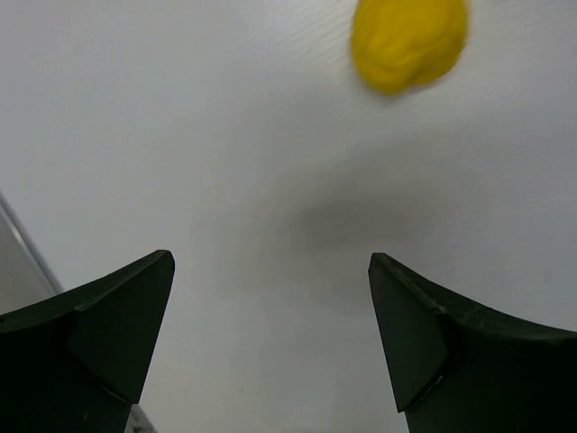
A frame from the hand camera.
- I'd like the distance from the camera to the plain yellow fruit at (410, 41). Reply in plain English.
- The plain yellow fruit at (410, 41) sits about 0.167 meters away.
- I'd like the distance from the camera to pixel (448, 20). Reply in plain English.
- Pixel (448, 20) sits about 0.163 meters away.
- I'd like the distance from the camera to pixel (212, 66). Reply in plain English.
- Pixel (212, 66) sits about 0.256 meters away.
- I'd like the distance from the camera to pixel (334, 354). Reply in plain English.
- Pixel (334, 354) sits about 0.330 meters away.
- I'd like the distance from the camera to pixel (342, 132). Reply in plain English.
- Pixel (342, 132) sits about 0.251 meters away.
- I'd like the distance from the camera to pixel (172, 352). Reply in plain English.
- Pixel (172, 352) sits about 0.385 meters away.
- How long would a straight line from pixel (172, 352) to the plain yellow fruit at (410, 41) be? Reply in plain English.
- ~0.364 meters
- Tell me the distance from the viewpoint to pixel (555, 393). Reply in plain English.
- Pixel (555, 393) sits about 0.051 meters away.
